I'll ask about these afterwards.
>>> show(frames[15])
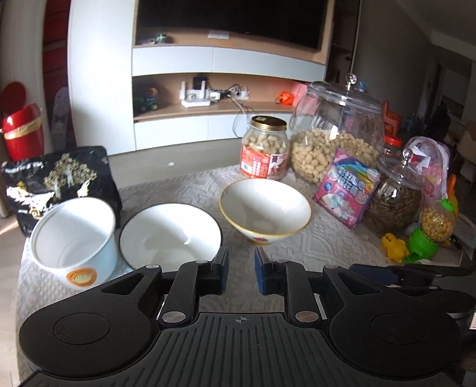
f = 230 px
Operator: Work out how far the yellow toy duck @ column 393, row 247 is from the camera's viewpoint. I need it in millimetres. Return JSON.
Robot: {"answer_mm": 365}
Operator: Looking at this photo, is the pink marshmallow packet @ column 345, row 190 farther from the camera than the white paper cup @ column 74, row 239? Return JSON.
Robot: {"answer": true}
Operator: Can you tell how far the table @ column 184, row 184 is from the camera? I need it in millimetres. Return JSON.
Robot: {"answer_mm": 516}
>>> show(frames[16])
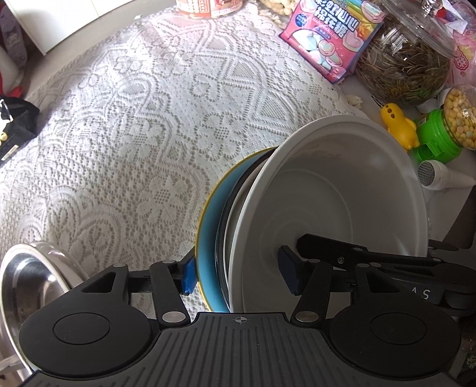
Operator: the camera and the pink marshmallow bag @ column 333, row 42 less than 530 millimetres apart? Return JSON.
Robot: {"answer": true}
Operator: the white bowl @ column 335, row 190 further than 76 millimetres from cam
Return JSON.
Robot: {"answer": true}
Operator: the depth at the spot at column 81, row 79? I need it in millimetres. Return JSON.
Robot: {"answer_mm": 271}
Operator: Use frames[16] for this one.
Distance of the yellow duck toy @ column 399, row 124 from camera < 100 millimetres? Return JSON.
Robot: {"answer": false}
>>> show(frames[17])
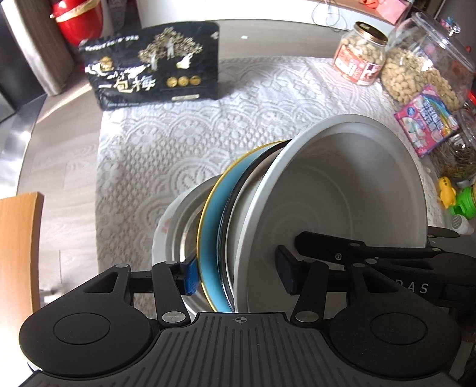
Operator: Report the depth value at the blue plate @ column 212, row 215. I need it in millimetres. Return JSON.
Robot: {"answer_mm": 118}
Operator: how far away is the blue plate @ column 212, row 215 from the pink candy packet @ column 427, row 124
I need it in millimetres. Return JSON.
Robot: {"answer_mm": 526}
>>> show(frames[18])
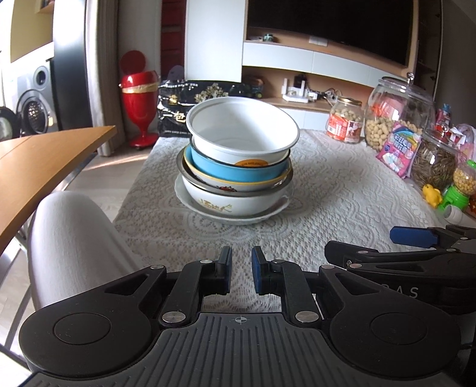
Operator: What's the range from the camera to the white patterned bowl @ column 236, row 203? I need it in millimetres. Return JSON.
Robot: {"answer_mm": 278}
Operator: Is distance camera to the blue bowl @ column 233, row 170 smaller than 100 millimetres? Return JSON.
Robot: {"answer": false}
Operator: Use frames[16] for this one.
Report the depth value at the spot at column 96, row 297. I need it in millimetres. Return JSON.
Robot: {"answer_mm": 61}
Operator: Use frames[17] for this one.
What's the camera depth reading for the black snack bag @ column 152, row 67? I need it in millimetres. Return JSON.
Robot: {"answer_mm": 303}
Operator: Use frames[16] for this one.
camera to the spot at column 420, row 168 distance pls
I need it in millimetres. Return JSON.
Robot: {"answer_mm": 230}
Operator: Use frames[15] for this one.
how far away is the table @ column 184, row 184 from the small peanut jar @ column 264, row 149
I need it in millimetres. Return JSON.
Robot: {"answer_mm": 205}
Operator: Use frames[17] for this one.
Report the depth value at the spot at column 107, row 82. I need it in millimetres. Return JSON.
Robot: {"answer_mm": 312}
